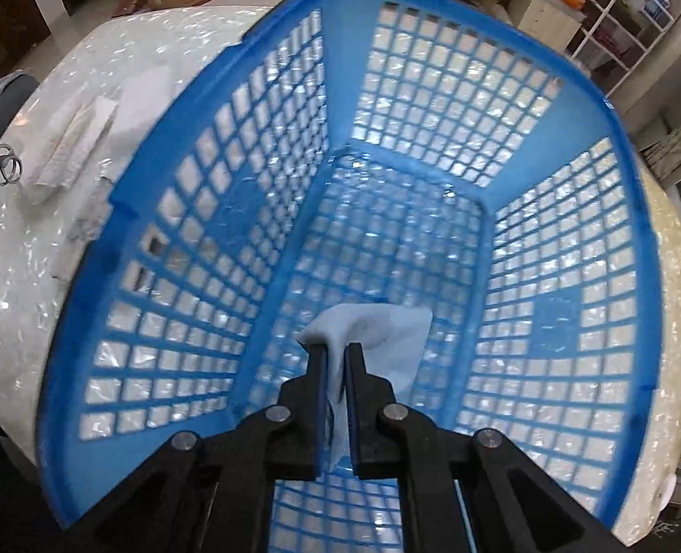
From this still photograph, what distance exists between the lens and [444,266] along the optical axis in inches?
6.97

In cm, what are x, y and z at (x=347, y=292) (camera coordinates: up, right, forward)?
(-0.9, 0.4, 16.6)

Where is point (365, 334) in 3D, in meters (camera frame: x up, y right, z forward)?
(-0.024, 0.011, 0.126)

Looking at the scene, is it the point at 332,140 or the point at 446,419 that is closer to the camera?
the point at 446,419

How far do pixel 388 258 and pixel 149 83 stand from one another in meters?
0.267

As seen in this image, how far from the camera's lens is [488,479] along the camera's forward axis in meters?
0.050

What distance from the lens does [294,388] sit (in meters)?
0.087

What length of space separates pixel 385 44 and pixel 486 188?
12.0 cm

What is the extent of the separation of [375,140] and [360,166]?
23 mm

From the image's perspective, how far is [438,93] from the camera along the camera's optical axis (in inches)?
5.83

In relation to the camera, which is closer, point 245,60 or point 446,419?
point 245,60

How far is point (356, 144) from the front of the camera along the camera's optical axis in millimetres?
192

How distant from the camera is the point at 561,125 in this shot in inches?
4.82

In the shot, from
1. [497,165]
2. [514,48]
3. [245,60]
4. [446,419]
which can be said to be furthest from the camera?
[497,165]

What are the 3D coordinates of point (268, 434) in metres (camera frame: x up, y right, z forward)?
(-0.039, -0.018, 0.066)

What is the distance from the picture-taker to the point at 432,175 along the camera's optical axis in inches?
7.62

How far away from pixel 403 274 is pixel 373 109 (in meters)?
0.104

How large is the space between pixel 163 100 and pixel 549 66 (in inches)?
10.99

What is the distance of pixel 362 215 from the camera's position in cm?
17.9

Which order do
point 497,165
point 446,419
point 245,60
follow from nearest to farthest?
point 245,60, point 446,419, point 497,165

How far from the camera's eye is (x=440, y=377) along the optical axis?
0.527ft

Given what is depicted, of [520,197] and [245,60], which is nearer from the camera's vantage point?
[245,60]

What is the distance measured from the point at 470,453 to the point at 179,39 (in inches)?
16.04
